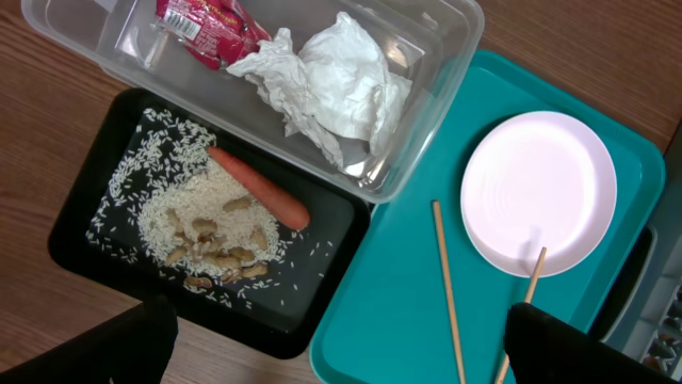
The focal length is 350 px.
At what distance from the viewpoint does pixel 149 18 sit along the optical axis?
0.343 m

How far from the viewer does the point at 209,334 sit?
1.256 ft

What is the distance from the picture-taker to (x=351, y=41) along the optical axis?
35.2 cm

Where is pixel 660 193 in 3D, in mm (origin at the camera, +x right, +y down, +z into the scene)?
(374, 1, 403)

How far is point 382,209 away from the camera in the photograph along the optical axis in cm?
38.5

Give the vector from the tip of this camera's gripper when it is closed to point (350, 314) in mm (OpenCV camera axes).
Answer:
(10, 105, 300)

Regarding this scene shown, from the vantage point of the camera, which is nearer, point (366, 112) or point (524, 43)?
point (366, 112)

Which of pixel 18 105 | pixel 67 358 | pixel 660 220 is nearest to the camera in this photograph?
pixel 67 358

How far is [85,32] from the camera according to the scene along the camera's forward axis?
306mm

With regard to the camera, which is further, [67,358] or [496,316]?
[496,316]

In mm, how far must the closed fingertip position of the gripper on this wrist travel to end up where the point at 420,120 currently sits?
263

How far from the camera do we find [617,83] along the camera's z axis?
0.407 meters

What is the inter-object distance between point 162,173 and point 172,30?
0.468 ft

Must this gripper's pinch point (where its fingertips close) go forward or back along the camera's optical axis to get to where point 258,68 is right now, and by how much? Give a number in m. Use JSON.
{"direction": "forward", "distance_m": 0.215}

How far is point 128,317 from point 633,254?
0.513m

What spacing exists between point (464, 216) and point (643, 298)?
0.218 meters

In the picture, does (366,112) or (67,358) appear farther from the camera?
(366,112)

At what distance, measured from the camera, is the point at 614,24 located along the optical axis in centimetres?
40.1

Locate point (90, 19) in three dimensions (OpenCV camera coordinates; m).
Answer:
(-0.226, -0.155, 0.307)

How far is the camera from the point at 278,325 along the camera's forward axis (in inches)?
15.33

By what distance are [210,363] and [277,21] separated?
379 millimetres

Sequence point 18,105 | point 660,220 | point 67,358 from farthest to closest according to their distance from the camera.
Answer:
point 660,220
point 18,105
point 67,358

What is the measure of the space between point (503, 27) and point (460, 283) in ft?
0.973

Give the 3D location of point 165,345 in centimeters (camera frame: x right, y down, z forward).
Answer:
(-4.7, 4.0, 9.1)

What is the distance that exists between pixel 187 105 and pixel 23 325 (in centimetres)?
30.6

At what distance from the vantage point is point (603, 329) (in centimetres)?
40.1

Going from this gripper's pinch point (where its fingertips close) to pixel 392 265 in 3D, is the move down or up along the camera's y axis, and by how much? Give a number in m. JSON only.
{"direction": "down", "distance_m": 0.048}
